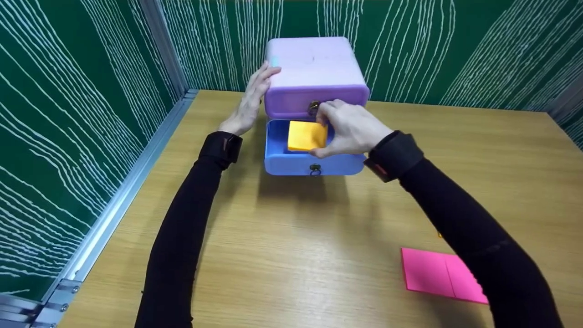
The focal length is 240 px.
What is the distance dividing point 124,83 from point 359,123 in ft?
1.954

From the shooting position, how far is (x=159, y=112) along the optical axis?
784 mm

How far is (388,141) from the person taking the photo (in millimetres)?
362

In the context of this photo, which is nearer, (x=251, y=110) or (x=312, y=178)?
(x=251, y=110)

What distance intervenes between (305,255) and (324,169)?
17.2 centimetres

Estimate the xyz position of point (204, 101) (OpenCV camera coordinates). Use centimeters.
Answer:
(-25.5, -21.7, 80.7)

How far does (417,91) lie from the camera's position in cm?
76.3

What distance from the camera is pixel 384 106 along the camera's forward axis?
726 millimetres

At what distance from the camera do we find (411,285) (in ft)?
1.397

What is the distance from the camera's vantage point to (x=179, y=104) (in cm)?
83.7

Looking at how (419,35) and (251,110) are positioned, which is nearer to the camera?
(251,110)

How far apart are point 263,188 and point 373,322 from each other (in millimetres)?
329

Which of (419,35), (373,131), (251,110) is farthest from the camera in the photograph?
(419,35)

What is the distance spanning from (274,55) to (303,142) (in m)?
0.202

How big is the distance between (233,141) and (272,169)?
0.092 metres

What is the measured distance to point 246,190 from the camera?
1.851 ft

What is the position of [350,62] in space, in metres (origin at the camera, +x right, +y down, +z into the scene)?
(0.146, -0.215, 0.497)

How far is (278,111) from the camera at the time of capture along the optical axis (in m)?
0.479

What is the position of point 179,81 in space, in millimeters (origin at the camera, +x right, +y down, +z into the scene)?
(-350, -293, 834)

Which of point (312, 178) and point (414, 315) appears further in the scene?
point (312, 178)

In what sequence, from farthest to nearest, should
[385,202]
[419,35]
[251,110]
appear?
[419,35] → [385,202] → [251,110]

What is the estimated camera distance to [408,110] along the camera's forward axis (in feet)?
2.312

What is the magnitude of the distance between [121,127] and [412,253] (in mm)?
734
